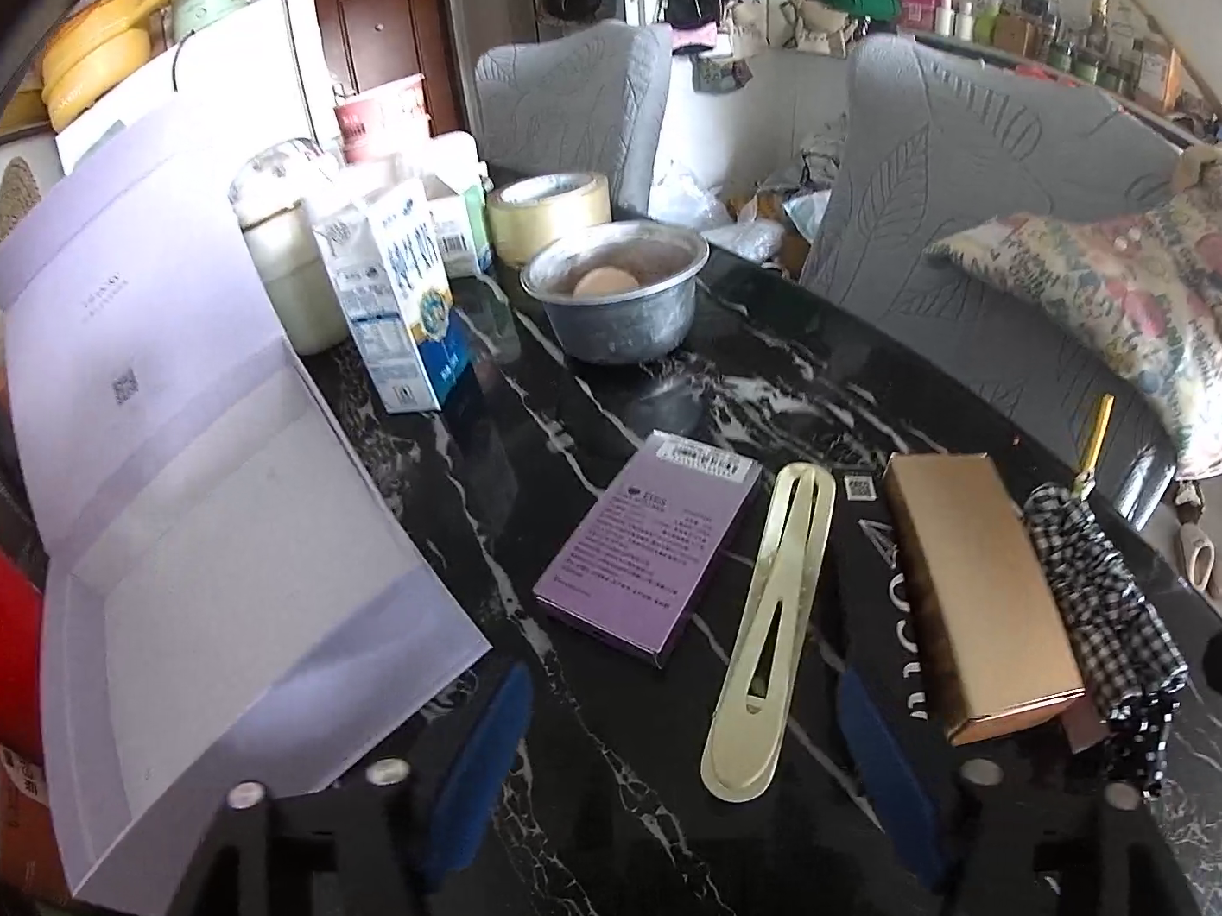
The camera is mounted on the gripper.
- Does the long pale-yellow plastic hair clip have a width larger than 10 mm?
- Yes
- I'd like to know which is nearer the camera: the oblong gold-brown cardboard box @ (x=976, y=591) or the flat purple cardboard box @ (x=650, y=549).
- The oblong gold-brown cardboard box
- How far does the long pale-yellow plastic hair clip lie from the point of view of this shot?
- 161 mm
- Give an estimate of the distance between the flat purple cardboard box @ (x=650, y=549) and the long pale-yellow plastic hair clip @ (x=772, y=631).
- 53 mm
